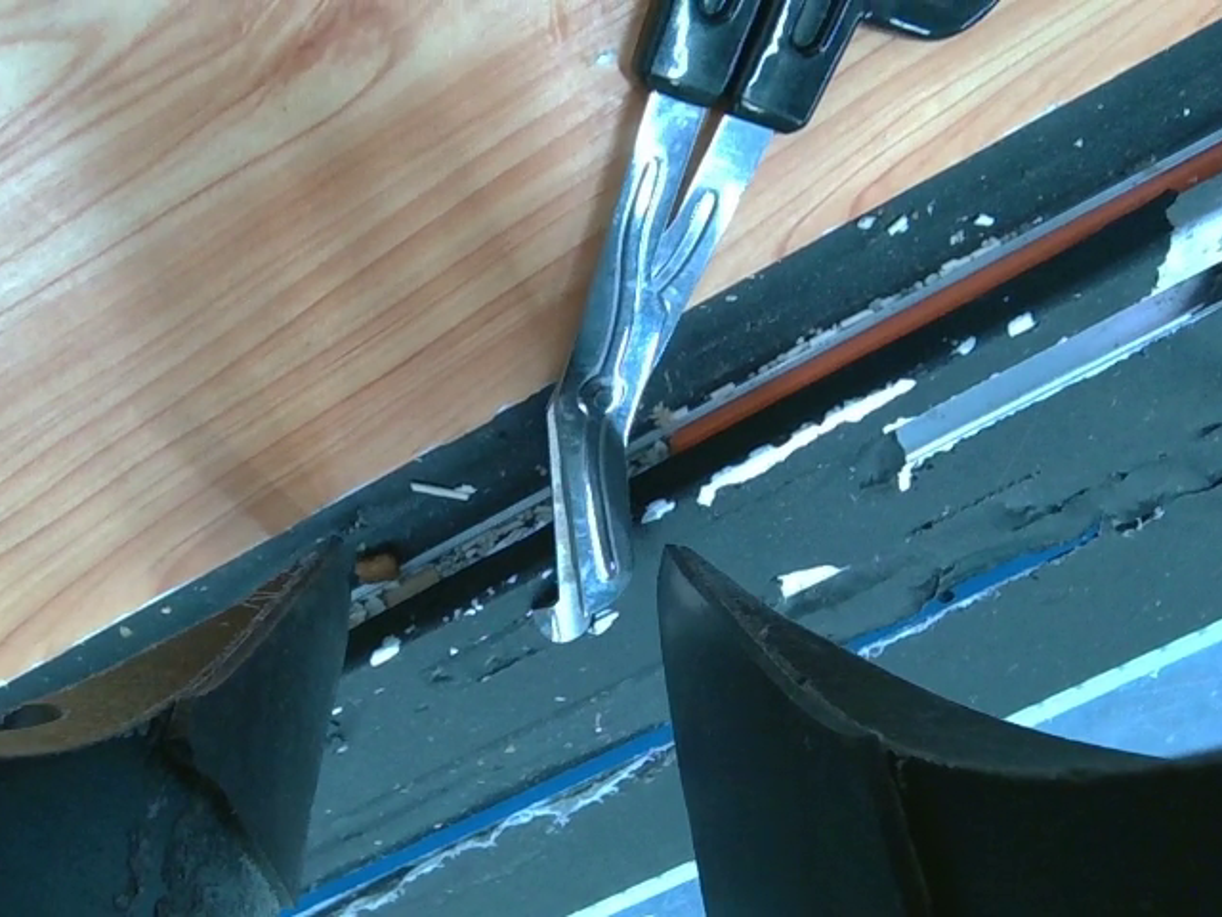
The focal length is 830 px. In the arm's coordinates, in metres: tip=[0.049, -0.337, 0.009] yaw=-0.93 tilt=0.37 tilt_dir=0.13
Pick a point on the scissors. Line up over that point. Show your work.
Scissors: pixel (739, 58)
Spot straight below the gripper: (495, 540)
Offset right in the image ≈ 0.029 m
Offset up in the image ≈ 0.083 m
Image right, in the arm's axes = (cos(yaw), sin(yaw)) = (cos(-0.93), sin(-0.93)) = (0.598, -0.802)
Image up, in the arm's axes = (-sin(yaw), cos(yaw)) = (0.802, 0.598)
Move = offset right × image right + offset up × image up = 0.029 × (0.598, -0.802) + 0.083 × (0.802, 0.598) = (0.084, 0.026) m
New position = tip + move = (0.049, -0.337) + (0.084, 0.026) = (0.133, -0.311) m
Distance to move = √(0.084² + 0.026²) = 0.088 m
Already lined up (within 0.02 m)? 0.088 ≥ 0.02, so no
